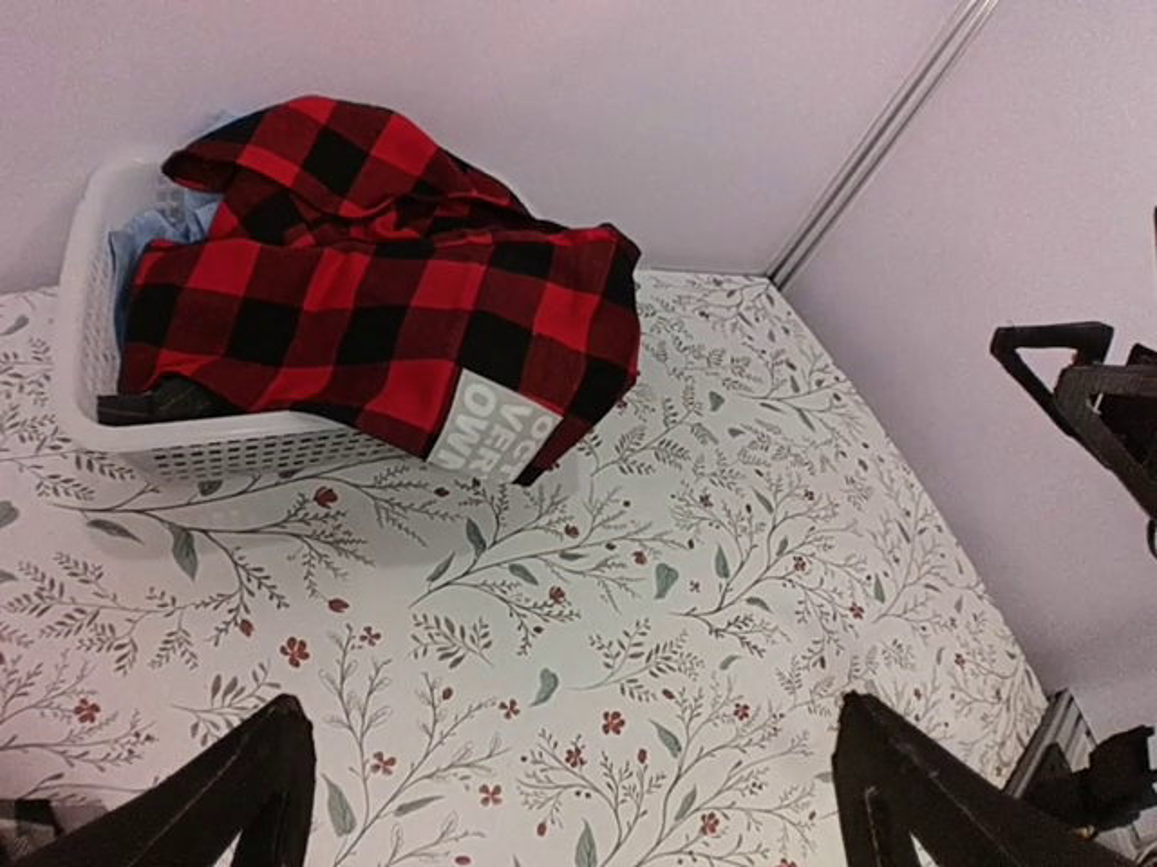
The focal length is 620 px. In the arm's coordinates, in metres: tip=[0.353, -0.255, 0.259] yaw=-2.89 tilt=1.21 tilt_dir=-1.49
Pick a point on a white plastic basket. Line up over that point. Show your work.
White plastic basket: pixel (82, 362)
Spot straight below the gripper: (375, 816)
Error right in the picture ≈ -0.207 m
Error up in the picture ≈ 0.163 m
Picture right, in the arm's axes = (cos(yaw), sin(yaw)) = (cos(-2.89), sin(-2.89)) = (-0.969, -0.249)
Picture up, in the arm's axes = (-sin(yaw), cos(yaw)) = (0.249, -0.969)
Move = error right × picture right + error up × picture up = -0.207 × (-0.969, -0.249) + 0.163 × (0.249, -0.969) = (0.241, -0.106) m
Target = tip + move = (0.353, -0.255) + (0.241, -0.106) = (0.594, -0.361) m
Length of the move = √(0.241² + (-0.106)²) = 0.263 m
Lined up before the move (within 0.02 m)? 0.263 ≥ 0.02, so no
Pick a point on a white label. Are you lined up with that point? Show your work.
White label: pixel (496, 428)
Spot straight below the gripper: (375, 816)
Error right in the picture ≈ 0.017 m
Error up in the picture ≈ 0.183 m
Picture right, in the arm's axes = (cos(yaw), sin(yaw)) = (cos(-2.89), sin(-2.89)) = (-0.969, -0.249)
Picture up, in the arm's axes = (-sin(yaw), cos(yaw)) = (0.249, -0.969)
Move = error right × picture right + error up × picture up = 0.017 × (-0.969, -0.249) + 0.183 × (0.249, -0.969) = (0.029, -0.182) m
Target = tip + move = (0.353, -0.255) + (0.029, -0.182) = (0.382, -0.437) m
Length of the move = √(0.029² + (-0.182)²) = 0.184 m
Lined up (within 0.02 m)? 0.184 ≥ 0.02, so no
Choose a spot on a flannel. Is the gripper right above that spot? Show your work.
Flannel: pixel (367, 270)
Spot straight below the gripper: (375, 816)
Error right in the picture ≈ -0.075 m
Error up in the picture ≈ 0.268 m
Picture right, in the arm's axes = (cos(yaw), sin(yaw)) = (cos(-2.89), sin(-2.89)) = (-0.969, -0.249)
Picture up, in the arm's axes = (-sin(yaw), cos(yaw)) = (0.249, -0.969)
Move = error right × picture right + error up × picture up = -0.075 × (-0.969, -0.249) + 0.268 × (0.249, -0.969) = (0.139, -0.241) m
Target = tip + move = (0.353, -0.255) + (0.139, -0.241) = (0.492, -0.496) m
Length of the move = √(0.139² + (-0.241)²) = 0.278 m
Lined up (within 0.02 m)? 0.278 ≥ 0.02, so no
